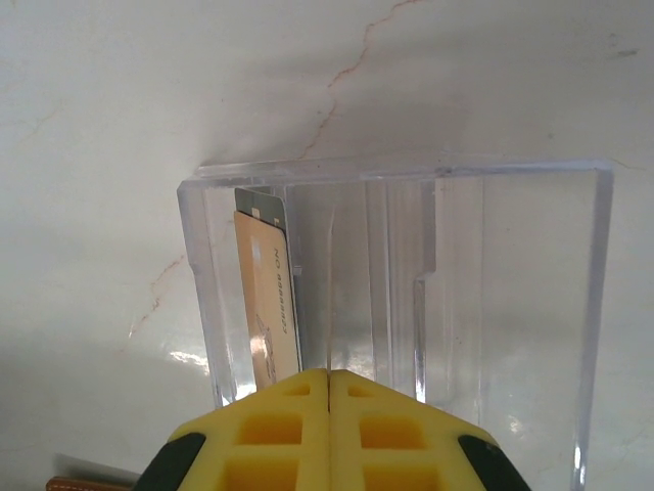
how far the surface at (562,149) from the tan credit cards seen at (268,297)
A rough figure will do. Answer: It's about 11cm.
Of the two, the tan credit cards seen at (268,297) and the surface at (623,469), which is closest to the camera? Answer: The closer one is the tan credit cards seen at (268,297).
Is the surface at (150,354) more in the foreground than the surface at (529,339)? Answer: nope
